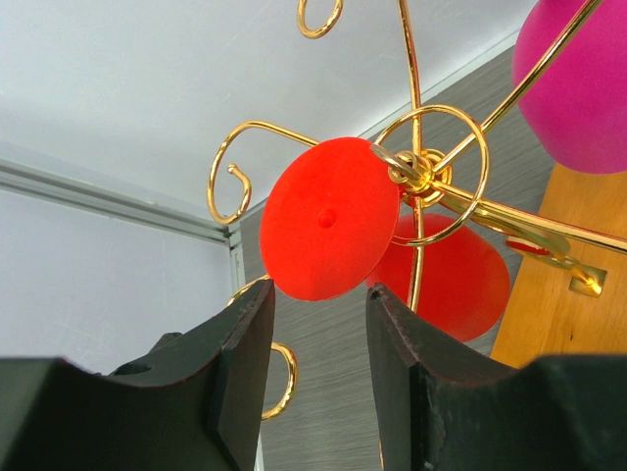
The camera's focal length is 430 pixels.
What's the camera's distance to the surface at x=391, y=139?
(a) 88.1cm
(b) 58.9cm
(b) 58.9cm
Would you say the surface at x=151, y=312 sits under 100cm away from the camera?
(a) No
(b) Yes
(b) Yes
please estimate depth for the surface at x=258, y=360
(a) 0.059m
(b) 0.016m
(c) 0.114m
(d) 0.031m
(c) 0.114m
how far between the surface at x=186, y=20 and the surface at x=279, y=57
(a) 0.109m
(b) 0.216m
(a) 0.109m
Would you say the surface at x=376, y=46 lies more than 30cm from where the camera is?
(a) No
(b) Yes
(b) Yes
